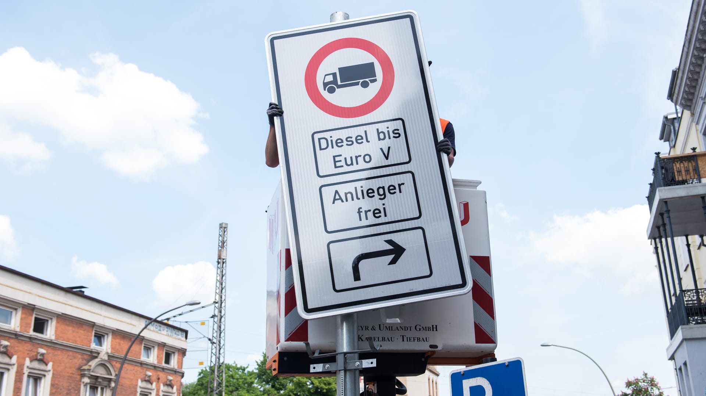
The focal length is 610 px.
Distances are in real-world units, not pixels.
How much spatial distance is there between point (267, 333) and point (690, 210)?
1835 cm

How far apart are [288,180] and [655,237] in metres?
20.1

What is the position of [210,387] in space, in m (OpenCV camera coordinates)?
(-13.78, 18.33, 59.00)

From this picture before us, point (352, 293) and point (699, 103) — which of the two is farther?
point (699, 103)

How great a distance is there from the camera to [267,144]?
3312 mm

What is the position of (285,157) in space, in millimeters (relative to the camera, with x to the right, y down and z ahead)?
(-331, -201, 3012)

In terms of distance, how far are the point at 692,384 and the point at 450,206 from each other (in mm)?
15974

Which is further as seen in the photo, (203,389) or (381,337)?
(203,389)

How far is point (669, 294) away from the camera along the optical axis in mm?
18859

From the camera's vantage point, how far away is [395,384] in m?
3.41

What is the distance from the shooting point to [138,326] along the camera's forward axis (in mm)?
39406

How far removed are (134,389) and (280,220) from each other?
129 ft

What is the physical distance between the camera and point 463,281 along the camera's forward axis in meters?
2.84

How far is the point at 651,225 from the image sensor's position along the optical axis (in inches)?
767

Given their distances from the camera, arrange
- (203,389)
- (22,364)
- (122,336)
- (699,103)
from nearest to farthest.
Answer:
(699,103)
(22,364)
(122,336)
(203,389)

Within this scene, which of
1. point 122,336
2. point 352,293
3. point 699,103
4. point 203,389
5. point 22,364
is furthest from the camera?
point 203,389

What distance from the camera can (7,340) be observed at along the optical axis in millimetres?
28922

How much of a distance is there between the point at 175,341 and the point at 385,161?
145 ft

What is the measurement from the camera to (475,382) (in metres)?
3.20

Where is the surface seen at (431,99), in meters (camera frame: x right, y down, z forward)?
(0.40, -0.50, 3.09)

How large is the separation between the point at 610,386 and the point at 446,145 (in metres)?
30.9

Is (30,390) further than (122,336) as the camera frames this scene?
No

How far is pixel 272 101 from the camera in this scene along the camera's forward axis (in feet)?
10.2
